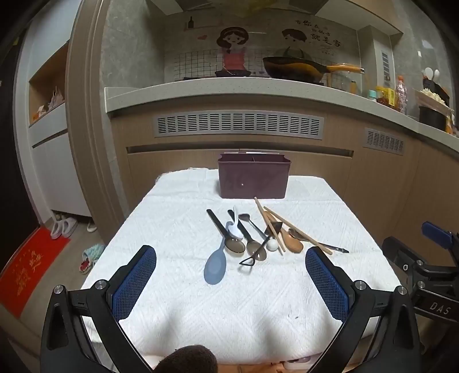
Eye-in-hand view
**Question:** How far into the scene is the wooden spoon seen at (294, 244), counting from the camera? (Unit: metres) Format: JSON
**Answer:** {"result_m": 0.312}

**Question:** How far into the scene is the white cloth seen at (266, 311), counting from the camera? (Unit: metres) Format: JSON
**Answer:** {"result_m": 0.202}

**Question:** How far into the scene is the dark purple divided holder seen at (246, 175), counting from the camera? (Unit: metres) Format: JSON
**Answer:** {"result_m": 0.441}

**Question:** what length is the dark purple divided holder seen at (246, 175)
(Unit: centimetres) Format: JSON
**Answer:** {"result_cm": 17.9}

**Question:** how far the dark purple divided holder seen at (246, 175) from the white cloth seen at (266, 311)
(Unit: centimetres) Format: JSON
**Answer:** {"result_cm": 31.8}

